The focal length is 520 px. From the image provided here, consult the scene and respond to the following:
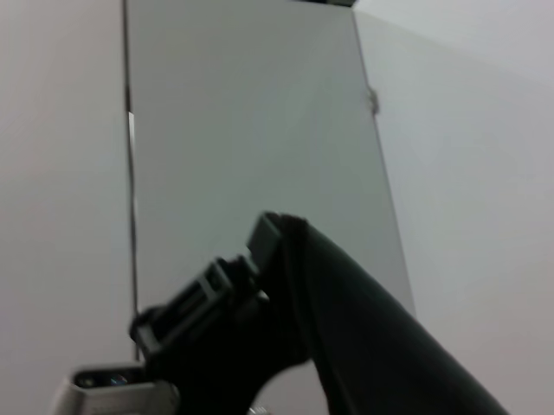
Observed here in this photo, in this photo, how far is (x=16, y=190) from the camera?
2.149ft

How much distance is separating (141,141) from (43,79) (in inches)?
5.81

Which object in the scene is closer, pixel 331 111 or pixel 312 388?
pixel 312 388

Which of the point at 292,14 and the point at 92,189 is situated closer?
the point at 92,189

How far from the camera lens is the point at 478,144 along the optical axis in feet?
2.308

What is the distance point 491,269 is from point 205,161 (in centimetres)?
40.6

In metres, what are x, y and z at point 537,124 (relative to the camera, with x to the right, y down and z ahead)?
(0.299, -0.100, 0.623)

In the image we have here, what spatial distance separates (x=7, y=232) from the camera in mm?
637

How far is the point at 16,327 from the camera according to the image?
0.605m

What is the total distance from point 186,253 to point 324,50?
0.427 m

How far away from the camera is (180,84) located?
76.3 cm

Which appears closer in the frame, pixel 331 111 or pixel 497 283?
pixel 497 283

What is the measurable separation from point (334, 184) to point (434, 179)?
0.145 meters

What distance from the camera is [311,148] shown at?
0.806m

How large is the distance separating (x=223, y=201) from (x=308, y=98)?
0.763 feet

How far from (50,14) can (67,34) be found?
3.5cm

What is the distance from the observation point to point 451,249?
0.728 metres

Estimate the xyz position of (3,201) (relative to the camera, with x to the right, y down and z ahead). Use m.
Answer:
(-0.341, -0.009, 0.647)

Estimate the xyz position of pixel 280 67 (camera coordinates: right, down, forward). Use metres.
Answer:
(-0.003, -0.225, 0.838)

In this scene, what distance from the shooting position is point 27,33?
709 millimetres

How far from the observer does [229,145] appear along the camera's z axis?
0.760 m
